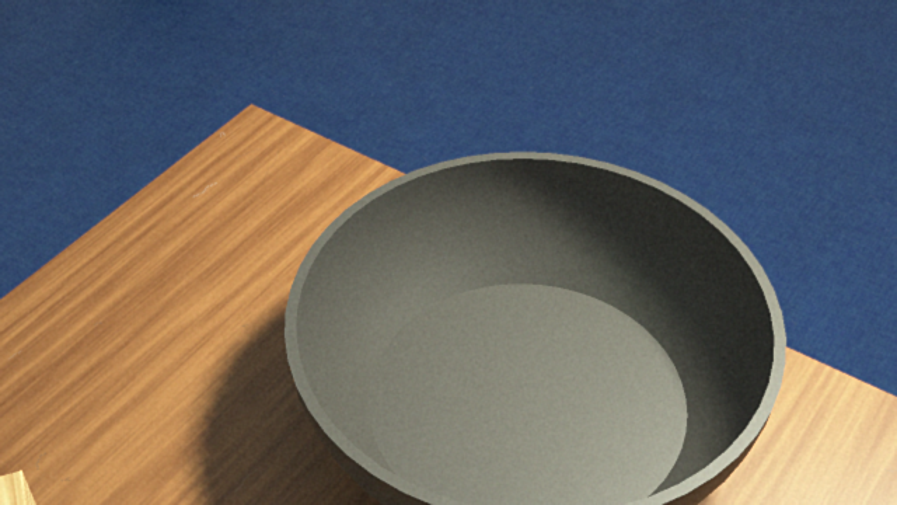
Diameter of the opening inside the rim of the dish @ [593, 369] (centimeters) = 13.3
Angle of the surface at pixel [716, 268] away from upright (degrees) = 15
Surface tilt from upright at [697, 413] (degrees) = 44
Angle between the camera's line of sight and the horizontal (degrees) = 45
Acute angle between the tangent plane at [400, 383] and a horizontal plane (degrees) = 0
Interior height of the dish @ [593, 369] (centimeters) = 3.8
